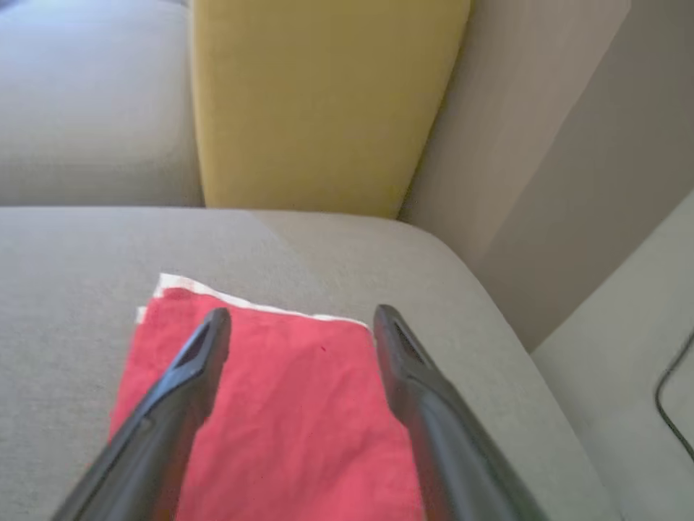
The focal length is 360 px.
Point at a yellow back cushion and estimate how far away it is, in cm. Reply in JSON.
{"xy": [325, 101], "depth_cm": 41.2}
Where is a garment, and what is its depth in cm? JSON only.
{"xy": [282, 419], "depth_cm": 18.7}
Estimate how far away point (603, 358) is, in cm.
47.7
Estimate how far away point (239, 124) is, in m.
0.423
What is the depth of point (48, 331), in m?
0.237
